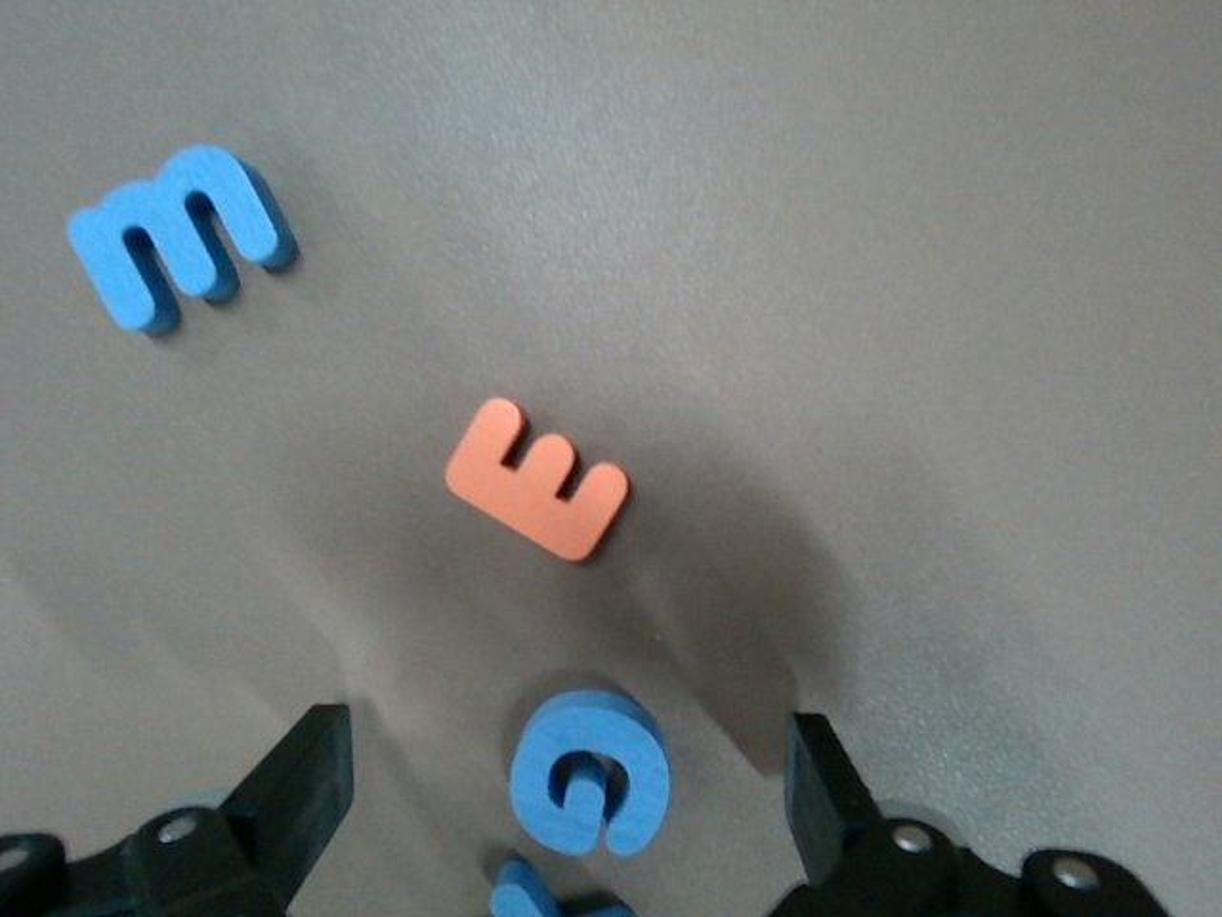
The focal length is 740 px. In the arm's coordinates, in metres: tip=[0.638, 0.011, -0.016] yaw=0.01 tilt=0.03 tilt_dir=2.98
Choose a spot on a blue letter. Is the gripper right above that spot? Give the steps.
Blue letter: at (590, 770)
Spot straight below the gripper: (570, 746)
Error right in the picture ≈ 0.005 m
Error up in the picture ≈ 0.003 m
Picture right, in the arm's axes = (cos(yaw), sin(yaw)) = (cos(0.01), sin(0.01)) = (1.000, 0.010)
Picture up, in the arm's axes = (-sin(yaw), cos(yaw)) = (-0.010, 1.000)
Move = error right × picture right + error up × picture up = 0.005 × (1.000, 0.010) + 0.003 × (-0.010, 1.000) = (0.005, 0.003) m
Goal = tip + move = (0.638, 0.011) + (0.005, 0.003) = (0.643, 0.014) m
Length of the move = √(0.005² + 0.003²) = 0.006 m
Lined up (within 0.02 m)? 0.006 < 0.02, so yes
